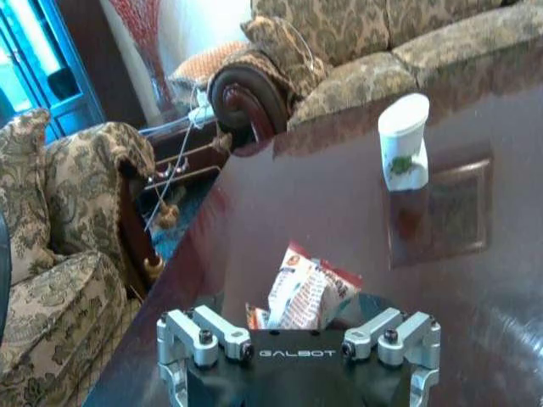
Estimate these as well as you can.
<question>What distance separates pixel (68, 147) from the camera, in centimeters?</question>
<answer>85 cm</answer>
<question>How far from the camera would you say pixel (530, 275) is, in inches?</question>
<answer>9 in</answer>
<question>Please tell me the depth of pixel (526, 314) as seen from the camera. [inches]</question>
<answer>8 in</answer>
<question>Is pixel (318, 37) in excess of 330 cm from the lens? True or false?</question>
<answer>false</answer>
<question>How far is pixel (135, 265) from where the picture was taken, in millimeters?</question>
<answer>901 mm</answer>
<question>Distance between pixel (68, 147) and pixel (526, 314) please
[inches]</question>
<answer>42 in</answer>
